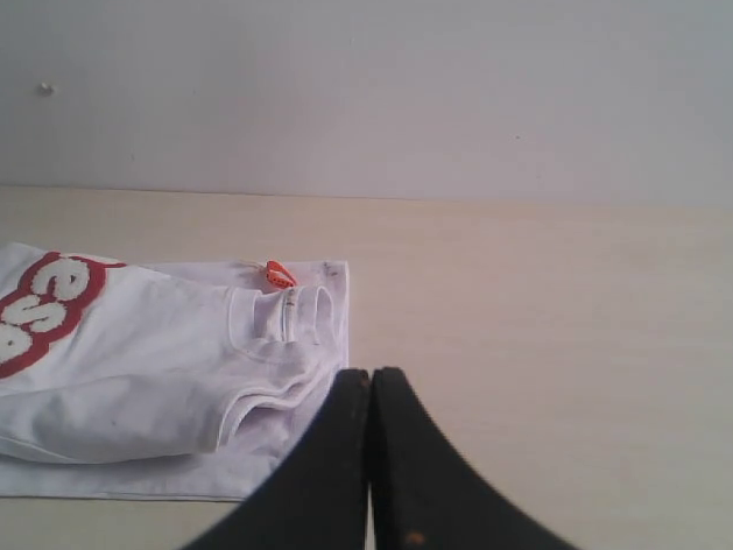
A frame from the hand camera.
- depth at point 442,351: 17.4 in
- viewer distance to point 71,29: 23.9 in
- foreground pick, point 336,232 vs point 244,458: point 244,458
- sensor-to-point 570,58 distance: 22.4 in
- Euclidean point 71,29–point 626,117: 23.3 in
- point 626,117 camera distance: 23.6 in
